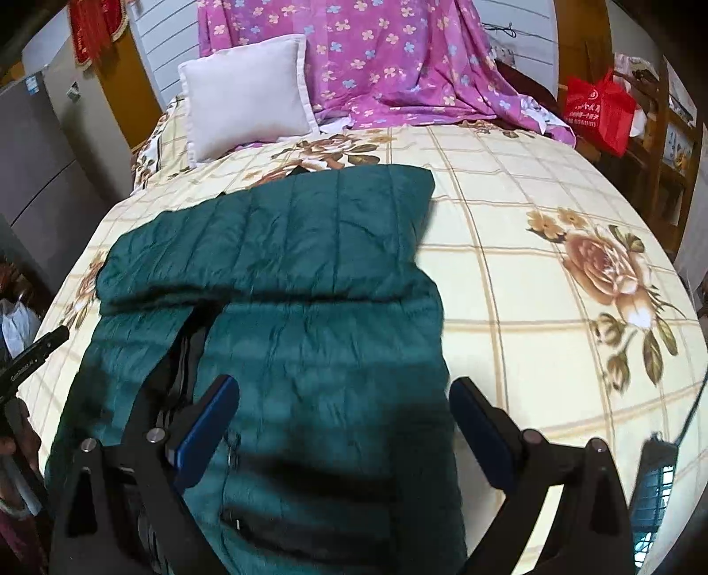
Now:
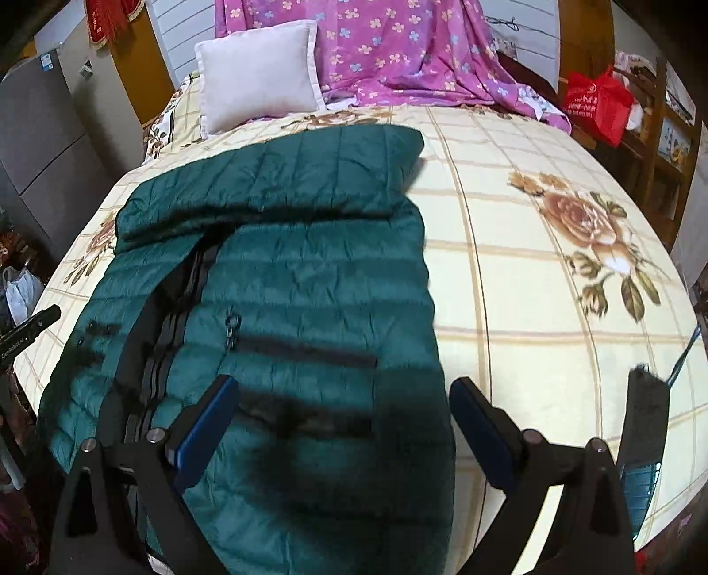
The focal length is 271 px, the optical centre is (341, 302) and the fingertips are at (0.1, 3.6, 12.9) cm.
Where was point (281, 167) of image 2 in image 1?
[270, 229]
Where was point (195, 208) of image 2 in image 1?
[174, 286]
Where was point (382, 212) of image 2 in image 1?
[394, 295]
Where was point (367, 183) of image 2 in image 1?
[376, 259]
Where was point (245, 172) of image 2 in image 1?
[228, 237]
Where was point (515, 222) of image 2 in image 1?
[540, 283]
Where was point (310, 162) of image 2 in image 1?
[305, 224]
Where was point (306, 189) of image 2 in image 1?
[302, 270]
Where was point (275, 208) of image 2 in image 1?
[266, 292]
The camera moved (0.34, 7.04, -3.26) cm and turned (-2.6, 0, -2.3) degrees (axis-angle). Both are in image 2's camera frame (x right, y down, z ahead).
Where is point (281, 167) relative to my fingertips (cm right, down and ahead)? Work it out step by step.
Match in image 1: (270, 229)
Lens distortion: too large to triangulate
Depth: about 26.5 cm
Right of the camera: about -6.6 cm
Down from the camera: about -14.7 cm
Offset = (right, down, depth) - fingertips = (-6.6, -14.7, 26.5) - (0.1, 3.6, 12.9) = (-6.7, -18.3, 13.6) cm
Would closing now pinch that exact spot? no
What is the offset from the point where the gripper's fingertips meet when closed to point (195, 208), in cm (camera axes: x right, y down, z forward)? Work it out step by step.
Match in image 1: (174, 286)
Lens distortion: too large to triangulate
Depth: about 25.5 cm
Right of the camera: about -16.1 cm
Down from the camera: about -10.3 cm
Offset = (right, down, depth) - fingertips = (-16.1, -10.3, 25.5) - (0.1, 3.6, 12.9) = (-16.2, -13.9, 12.6) cm
Would closing now pinch that exact spot? no
